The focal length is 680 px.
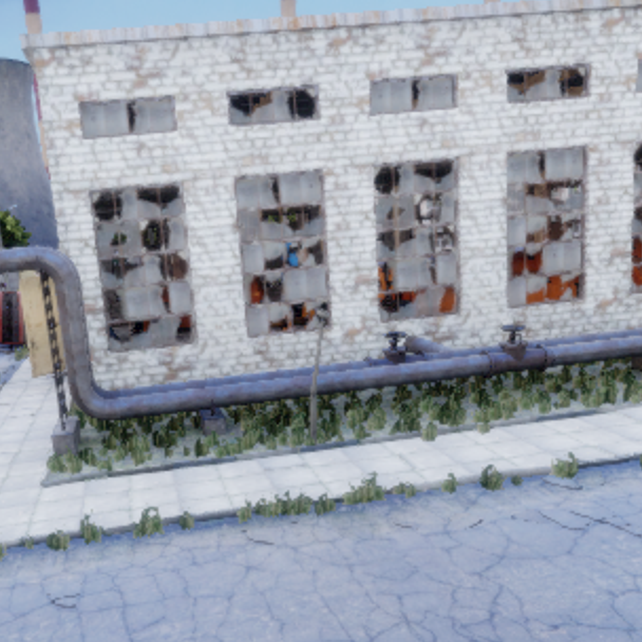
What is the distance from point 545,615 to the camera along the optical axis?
9272mm

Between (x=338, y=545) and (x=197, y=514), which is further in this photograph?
(x=197, y=514)

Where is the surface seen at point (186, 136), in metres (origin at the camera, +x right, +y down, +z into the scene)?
(-4.22, -5.64, 20.78)

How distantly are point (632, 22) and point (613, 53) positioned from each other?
3.65 ft

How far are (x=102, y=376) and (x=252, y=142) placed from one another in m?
8.76

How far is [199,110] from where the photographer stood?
20.8 m

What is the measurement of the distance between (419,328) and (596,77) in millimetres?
9783

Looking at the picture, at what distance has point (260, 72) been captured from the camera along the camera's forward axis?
21224mm

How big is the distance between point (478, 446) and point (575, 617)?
6.87 metres

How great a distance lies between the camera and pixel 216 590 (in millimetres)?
9897

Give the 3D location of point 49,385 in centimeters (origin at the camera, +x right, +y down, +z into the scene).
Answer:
(-1071, 253, 2511)

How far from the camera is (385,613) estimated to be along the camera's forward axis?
9296 millimetres

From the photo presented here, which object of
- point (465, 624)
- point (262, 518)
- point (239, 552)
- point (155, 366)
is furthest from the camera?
point (155, 366)

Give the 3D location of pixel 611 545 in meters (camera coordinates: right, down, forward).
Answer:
(4.39, 3.53, 11.18)

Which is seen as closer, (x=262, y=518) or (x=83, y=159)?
(x=262, y=518)

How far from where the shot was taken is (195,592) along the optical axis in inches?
387

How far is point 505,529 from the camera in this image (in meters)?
11.8

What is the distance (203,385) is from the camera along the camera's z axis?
18.4m

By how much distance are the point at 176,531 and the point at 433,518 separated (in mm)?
4616

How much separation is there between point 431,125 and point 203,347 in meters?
10.1

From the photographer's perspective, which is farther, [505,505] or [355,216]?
[355,216]

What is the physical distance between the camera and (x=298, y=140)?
2179 cm

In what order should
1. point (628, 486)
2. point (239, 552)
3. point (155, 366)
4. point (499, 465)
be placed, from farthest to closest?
point (155, 366) > point (499, 465) > point (628, 486) > point (239, 552)
